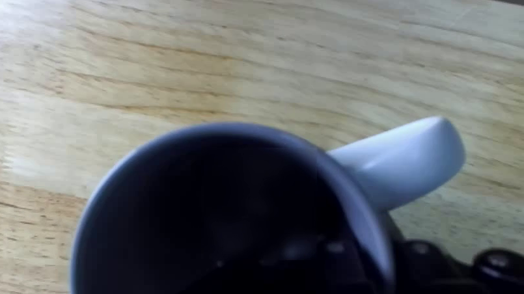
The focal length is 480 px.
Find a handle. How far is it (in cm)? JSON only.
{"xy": [407, 159], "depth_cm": 15.0}
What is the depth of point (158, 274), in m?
0.180
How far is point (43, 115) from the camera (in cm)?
25.1
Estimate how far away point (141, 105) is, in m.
0.248
